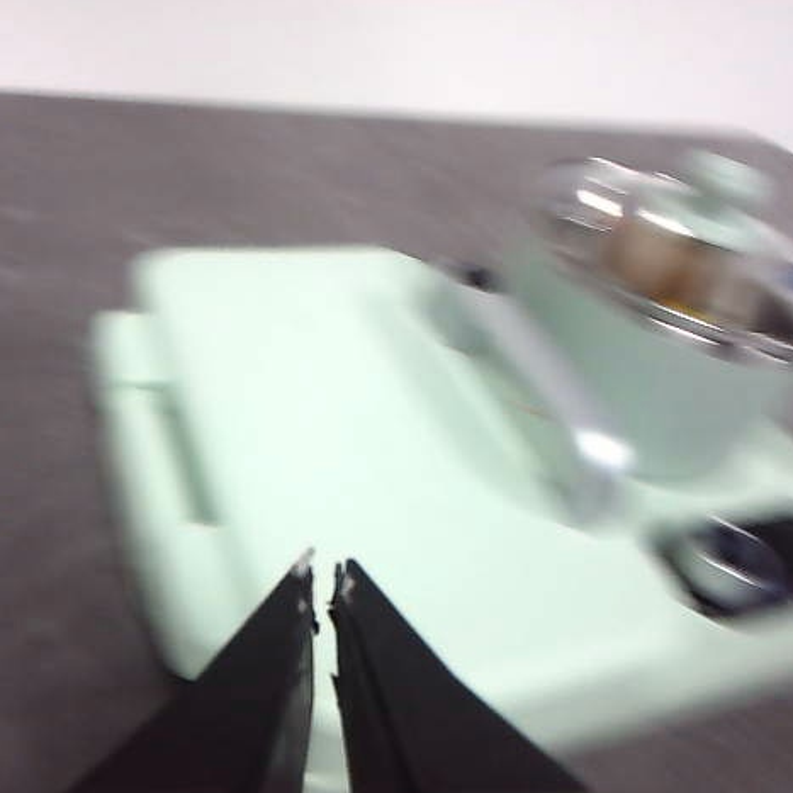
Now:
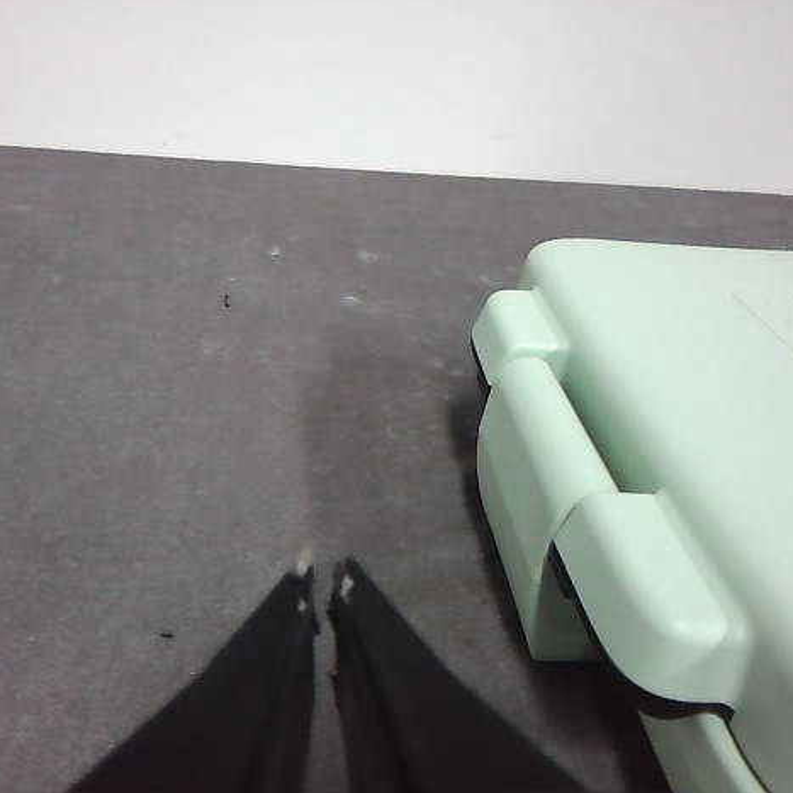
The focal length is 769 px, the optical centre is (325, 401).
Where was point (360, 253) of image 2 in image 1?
[3, 209]
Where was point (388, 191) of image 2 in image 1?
[37, 120]
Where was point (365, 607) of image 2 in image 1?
on the gripper
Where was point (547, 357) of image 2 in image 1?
[150, 386]
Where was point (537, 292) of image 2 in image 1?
[147, 315]
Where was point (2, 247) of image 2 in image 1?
out of view
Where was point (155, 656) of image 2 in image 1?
out of view
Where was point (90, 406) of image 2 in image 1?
out of view
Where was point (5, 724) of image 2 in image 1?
out of view
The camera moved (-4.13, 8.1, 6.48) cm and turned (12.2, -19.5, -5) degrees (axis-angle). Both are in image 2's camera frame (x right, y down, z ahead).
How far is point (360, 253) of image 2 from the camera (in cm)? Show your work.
Match in image 1: (3, 209)
Lens distortion: small
Without the rotation = (3, 209) rotated by (-12.2, 19.5, 5) degrees = (296, 372)
Parallax in y = 372 - 253 = 119 px
Pixels from centre = 372 - 401 = -29 px
Depth = (focal length × move down - pixels from centre × move ahead) / parallax = (769 × 8.1 - (-29) × 6.48) / 119 = (6228.9 - (-187.92)) / 119 = 6416.82 / 119 = 53.9 cm
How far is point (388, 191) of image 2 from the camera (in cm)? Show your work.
Match in image 1: (37, 120)
Lens distortion: small
Without the rotation = (37, 120) rotated by (-12.2, 19.5, 5) degrees = (335, 296)
Parallax in y = 296 - 191 = 105 px
Pixels from centre = 296 - 401 = -105 px
Depth = (focal length × move down - pixels from centre × move ahead) / parallax = (769 × 8.1 - (-105) × 6.48) / 105 = (6228.9 - (-680.4)) / 105 = 6909.3 / 105 = 65.8 cm
